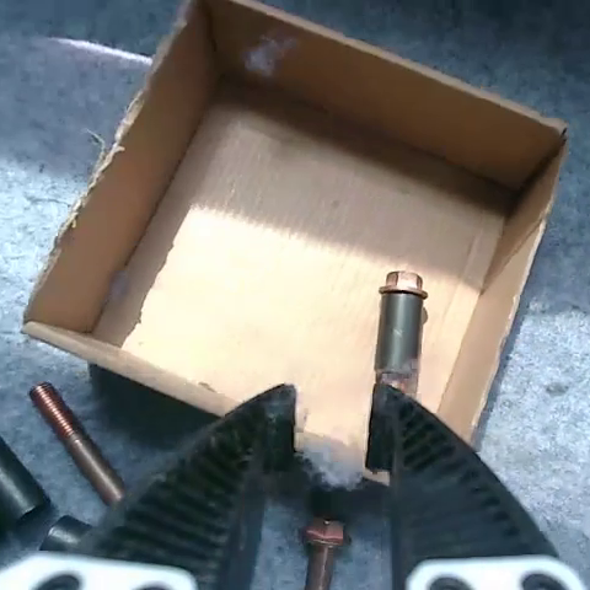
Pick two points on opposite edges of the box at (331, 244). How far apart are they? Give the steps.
Physical size ~ 15.8 cm
Opposite edges: (108, 155), (512, 317)
Size in pixels = sqrt((512 - 108)**2 + (317 - 155)**2) = 435 px
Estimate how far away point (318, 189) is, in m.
0.258
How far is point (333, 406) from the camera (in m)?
0.237
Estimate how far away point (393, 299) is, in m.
0.231
